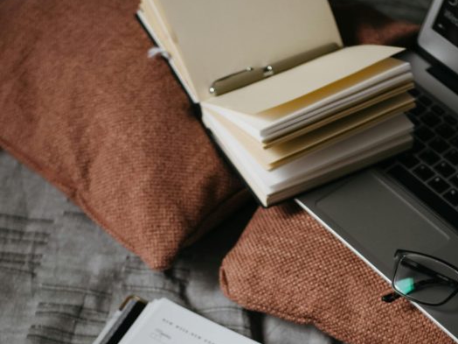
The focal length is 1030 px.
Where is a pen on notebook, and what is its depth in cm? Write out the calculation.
Position in the image: (267, 70)
Endpoints: (210, 90), (337, 45)
Apparent size = √((337 - 210)² + (90 - 45)²) = 135 px
Real size ≈ 12.8 cm
Depth = focal length · real size / apparent size = 1030 · 12.8 / 135 = 97.7 cm
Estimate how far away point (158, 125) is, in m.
0.971
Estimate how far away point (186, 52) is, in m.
0.957
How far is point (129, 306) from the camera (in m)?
0.931
